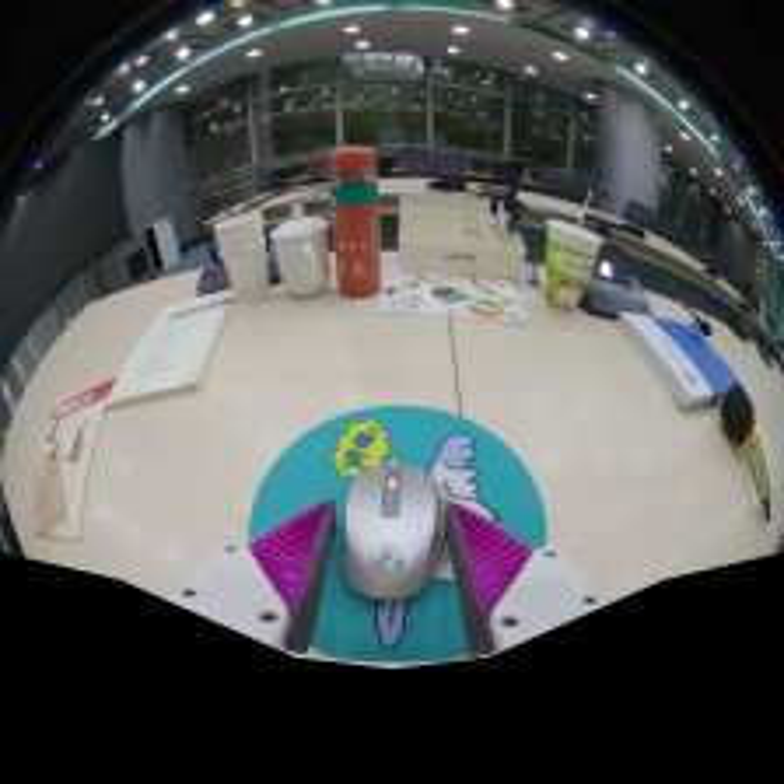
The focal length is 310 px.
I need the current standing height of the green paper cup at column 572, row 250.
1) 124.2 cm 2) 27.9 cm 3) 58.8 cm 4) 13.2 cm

4

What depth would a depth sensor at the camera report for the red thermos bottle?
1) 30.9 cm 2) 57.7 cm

1

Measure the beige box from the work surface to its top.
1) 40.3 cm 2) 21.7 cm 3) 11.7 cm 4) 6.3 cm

3

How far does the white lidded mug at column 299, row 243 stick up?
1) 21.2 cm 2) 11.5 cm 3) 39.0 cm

2

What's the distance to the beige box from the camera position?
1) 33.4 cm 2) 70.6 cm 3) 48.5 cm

3

